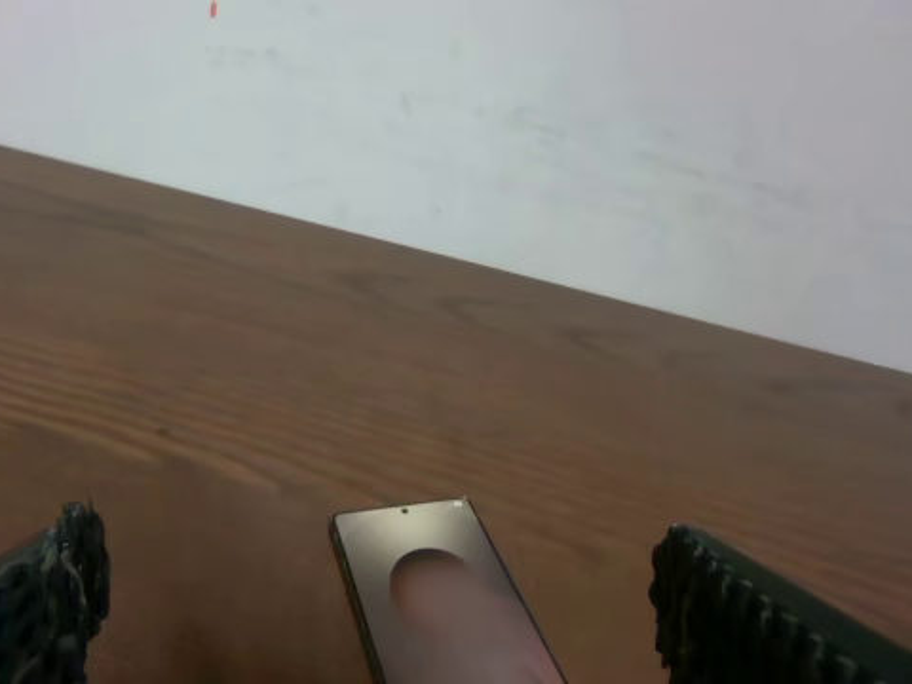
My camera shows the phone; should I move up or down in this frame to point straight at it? Down
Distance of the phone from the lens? 263 mm
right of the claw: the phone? Yes
